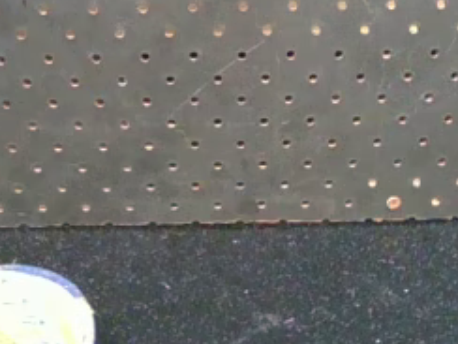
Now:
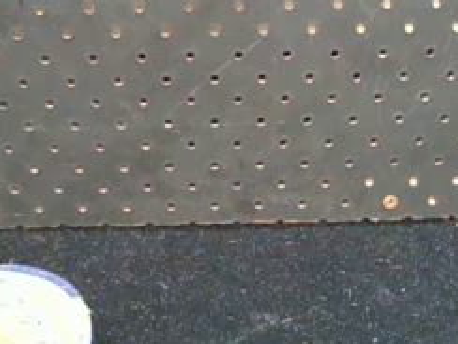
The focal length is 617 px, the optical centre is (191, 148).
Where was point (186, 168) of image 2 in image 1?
[189, 168]
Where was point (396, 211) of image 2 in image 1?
[400, 212]
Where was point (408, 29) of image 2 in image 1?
[412, 30]
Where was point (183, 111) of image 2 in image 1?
[186, 112]
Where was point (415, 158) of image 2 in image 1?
[419, 159]
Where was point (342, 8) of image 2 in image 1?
[346, 9]
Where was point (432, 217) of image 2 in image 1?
[435, 217]
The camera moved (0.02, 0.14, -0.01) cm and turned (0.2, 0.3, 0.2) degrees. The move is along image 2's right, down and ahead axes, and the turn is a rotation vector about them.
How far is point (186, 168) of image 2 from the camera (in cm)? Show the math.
Match in image 1: (189, 168)
Lens distortion: small
Corrected for the turn = (189, 168) rotated by (-0.2, -0.3, -0.2) degrees = (186, 170)
Disparity in y = 170 - 168 = 2 px, too small to triangulate
Depth by eye ≈ 34.9 cm
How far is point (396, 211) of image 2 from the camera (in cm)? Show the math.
Match in image 1: (400, 212)
Lens distortion: small
Corrected for the turn = (400, 212) rotated by (-0.2, -0.3, -0.2) degrees = (397, 213)
Disparity in y = 213 - 211 = 2 px, too small to triangulate
Depth by eye ≈ 36.1 cm
